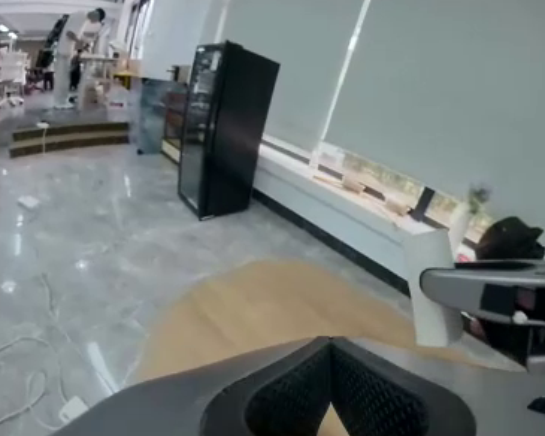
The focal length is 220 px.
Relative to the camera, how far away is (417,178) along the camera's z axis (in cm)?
115.7

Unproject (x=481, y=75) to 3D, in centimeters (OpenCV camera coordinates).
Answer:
(105.9, -80.1, 76.3)

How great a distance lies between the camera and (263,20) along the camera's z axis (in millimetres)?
1721

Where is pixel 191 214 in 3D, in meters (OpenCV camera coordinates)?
(-0.542, -0.026, 1.530)

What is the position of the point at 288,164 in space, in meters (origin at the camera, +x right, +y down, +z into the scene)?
(0.115, -0.395, 1.664)

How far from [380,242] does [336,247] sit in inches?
12.40

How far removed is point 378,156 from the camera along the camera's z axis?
130.7 cm

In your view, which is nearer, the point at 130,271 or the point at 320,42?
the point at 130,271

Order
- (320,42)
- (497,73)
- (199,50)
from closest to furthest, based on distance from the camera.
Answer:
(497,73)
(199,50)
(320,42)

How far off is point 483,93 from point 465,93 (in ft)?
0.33

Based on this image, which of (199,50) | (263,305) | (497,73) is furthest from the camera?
(199,50)

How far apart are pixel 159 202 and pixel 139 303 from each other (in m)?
0.89

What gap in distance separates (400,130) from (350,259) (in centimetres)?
88.3

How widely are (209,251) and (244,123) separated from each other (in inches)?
30.30

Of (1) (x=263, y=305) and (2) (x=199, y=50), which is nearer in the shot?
(1) (x=263, y=305)

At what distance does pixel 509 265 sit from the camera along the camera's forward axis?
5.22 inches

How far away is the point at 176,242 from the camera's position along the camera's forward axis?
1.25 metres

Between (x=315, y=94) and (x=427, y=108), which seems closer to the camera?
(x=427, y=108)

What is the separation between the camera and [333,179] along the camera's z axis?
156.5 cm

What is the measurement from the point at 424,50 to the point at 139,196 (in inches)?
82.08

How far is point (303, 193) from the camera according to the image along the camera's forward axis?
1543 millimetres

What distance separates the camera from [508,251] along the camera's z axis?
2.239ft

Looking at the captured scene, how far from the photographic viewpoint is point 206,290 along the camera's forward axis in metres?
0.44
